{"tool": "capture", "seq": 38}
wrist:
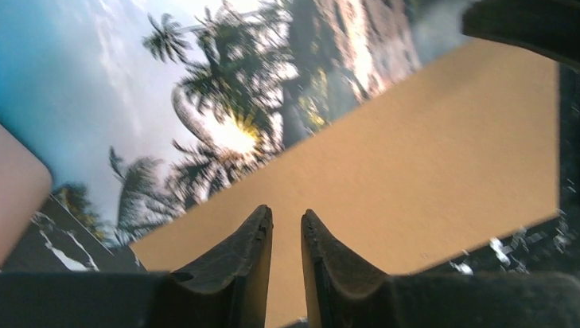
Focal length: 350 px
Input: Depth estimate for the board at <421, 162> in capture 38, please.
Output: I'd estimate 23.6 centimetres.
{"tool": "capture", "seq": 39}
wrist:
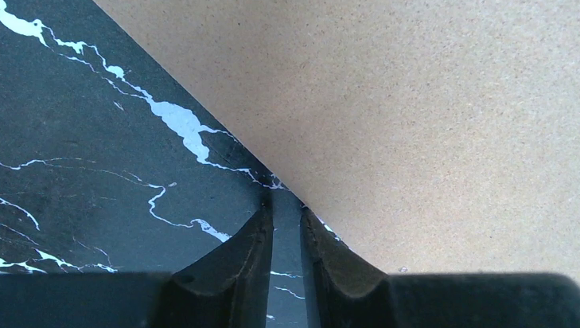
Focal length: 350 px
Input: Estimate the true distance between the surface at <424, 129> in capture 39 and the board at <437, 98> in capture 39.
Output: Around 1.2 centimetres.
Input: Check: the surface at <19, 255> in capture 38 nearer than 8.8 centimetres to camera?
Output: no
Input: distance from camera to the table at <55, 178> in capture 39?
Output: Approximately 13.1 centimetres.
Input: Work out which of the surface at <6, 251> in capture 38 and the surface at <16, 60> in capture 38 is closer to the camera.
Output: The surface at <6, 251> in capture 38 is nearer the lens.
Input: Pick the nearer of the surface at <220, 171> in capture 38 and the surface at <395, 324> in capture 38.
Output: The surface at <395, 324> in capture 38 is nearer.
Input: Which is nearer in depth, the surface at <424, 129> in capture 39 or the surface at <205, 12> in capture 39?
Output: The surface at <205, 12> in capture 39 is closer to the camera.
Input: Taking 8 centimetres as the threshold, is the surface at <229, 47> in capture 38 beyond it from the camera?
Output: yes
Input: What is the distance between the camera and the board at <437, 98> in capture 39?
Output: That's 11.2 centimetres.
